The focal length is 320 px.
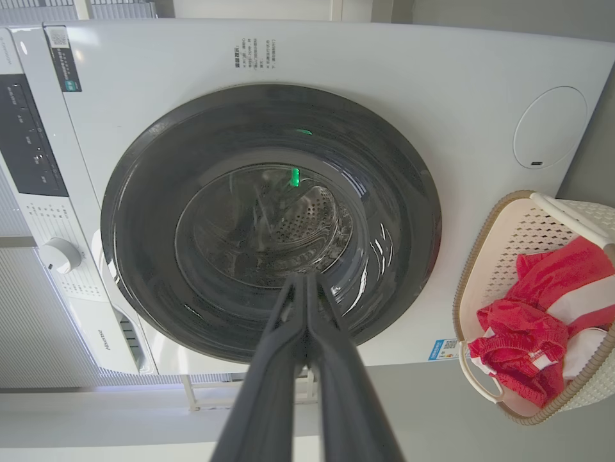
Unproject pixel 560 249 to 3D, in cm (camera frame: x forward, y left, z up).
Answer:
(42.3, -33.7, -2.5)

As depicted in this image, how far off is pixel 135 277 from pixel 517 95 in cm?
55.9

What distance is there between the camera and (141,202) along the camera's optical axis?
37.5 cm

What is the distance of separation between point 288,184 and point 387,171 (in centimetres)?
14.1

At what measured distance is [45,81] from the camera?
319 mm

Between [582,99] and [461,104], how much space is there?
0.164 m

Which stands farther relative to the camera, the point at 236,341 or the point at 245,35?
the point at 236,341

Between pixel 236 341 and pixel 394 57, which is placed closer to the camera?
pixel 394 57

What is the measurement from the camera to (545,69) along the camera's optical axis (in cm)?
37.1

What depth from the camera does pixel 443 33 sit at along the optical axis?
338 mm

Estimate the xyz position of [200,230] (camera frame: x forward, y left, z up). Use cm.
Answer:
(46.6, 16.1, 0.1)

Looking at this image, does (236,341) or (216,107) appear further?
(236,341)

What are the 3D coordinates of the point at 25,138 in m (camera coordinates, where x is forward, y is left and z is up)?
(0.351, 0.338, 0.110)

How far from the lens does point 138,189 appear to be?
0.360m

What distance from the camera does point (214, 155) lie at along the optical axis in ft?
1.217

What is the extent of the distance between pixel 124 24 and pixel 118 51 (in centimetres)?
2.7

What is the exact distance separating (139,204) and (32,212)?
176mm

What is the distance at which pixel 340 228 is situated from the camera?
0.507 meters

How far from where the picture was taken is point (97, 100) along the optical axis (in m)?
0.337

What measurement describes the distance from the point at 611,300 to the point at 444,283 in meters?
0.233

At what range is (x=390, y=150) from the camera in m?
0.375
